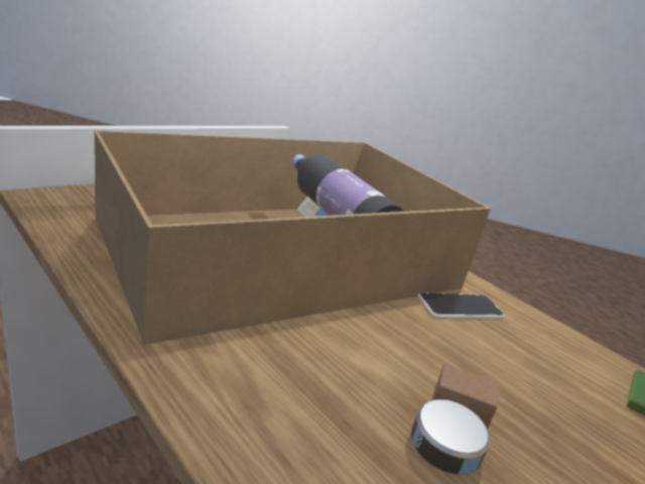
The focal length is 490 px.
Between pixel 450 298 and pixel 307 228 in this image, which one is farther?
pixel 450 298

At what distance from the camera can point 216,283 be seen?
649 millimetres

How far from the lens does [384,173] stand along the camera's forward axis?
111.9cm

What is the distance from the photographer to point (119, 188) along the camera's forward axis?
70.0 cm

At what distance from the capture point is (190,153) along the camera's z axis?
0.963 m

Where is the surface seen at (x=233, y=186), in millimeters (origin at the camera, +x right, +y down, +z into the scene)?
(-191, -120, 1044)

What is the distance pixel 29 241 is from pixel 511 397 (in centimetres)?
80.9

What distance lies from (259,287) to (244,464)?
25.0 cm

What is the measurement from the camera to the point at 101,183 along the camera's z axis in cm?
83.6

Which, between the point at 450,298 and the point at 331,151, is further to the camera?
the point at 331,151

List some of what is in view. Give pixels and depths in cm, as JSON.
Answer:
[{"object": "box", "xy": [468, 392], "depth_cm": 60.3}, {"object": "can", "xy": [449, 437], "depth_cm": 54.2}, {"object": "phone", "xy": [460, 306], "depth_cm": 87.1}, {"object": "bottle", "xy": [339, 188], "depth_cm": 85.7}]

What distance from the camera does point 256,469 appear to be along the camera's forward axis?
0.499 metres

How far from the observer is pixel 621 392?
2.425 feet

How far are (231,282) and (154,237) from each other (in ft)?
0.425

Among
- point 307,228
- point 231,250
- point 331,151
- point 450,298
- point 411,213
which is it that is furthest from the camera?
point 331,151

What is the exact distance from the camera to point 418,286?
2.887 feet

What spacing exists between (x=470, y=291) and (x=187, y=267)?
0.567 metres

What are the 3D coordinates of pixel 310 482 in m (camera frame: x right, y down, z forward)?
(-0.012, 0.245, 0.497)
